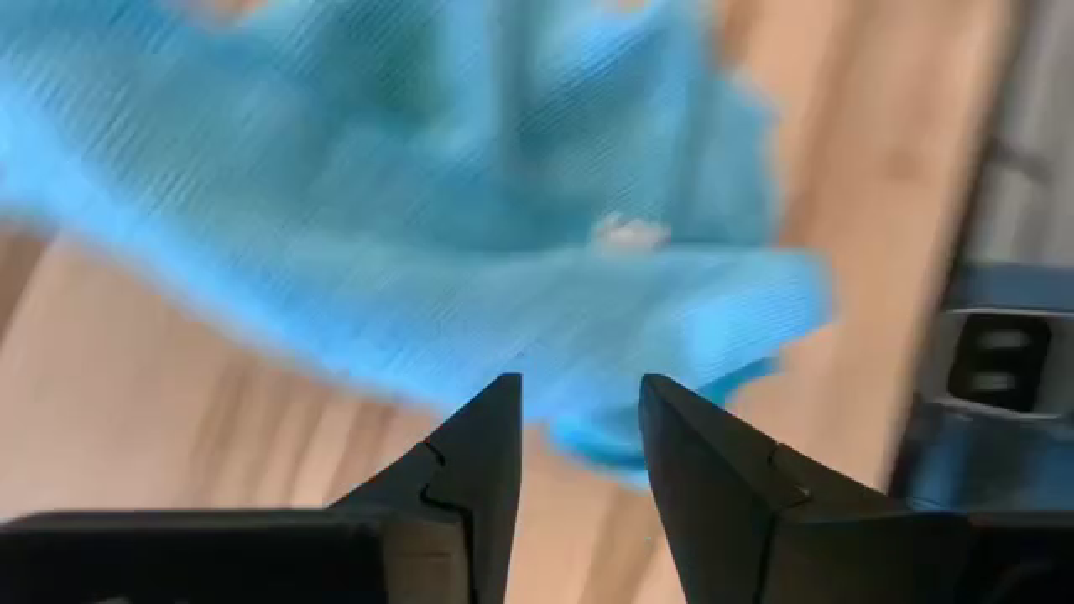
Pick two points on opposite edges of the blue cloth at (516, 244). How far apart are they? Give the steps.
Actual size ≈ 22.6 cm
Endpoints: (94, 244), (776, 244)
Apparent size = 776 - 94 = 682 px
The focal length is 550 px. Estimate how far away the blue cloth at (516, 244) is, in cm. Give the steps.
Distance = focal length · actual size / apparent size = 550 · 22.6 / 682 = 18.2 cm
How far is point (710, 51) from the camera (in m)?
0.207
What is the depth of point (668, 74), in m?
0.196
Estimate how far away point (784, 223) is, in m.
0.221
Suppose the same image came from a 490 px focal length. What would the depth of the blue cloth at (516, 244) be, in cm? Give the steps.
Distance = focal length · actual size / apparent size = 490 · 22.6 / 682 = 16.2 cm
